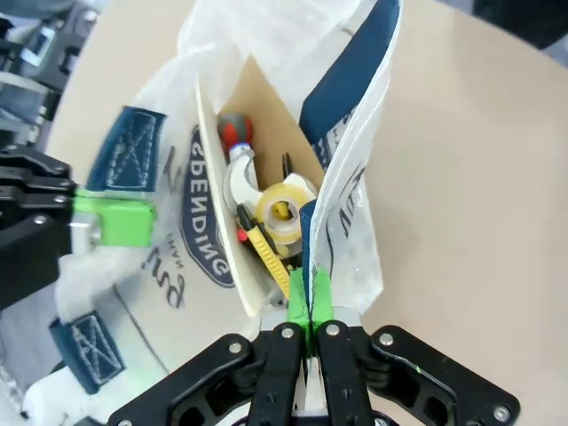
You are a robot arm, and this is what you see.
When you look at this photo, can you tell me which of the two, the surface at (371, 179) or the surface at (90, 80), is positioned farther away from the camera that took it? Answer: The surface at (90, 80)
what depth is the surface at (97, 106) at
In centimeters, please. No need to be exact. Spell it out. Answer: Forty-six centimetres
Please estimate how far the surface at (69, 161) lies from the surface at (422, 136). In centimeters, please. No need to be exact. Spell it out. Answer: Fifty-six centimetres
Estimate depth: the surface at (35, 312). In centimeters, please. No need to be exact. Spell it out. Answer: One hundred eighty-one centimetres
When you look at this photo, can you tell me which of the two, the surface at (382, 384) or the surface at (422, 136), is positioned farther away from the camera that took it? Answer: The surface at (422, 136)
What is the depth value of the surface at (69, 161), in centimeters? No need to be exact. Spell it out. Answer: Forty-seven centimetres
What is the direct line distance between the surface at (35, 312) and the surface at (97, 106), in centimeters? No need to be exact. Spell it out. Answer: Two hundred twenty-four centimetres
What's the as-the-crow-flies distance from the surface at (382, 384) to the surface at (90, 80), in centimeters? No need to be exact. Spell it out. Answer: Sixty-one centimetres
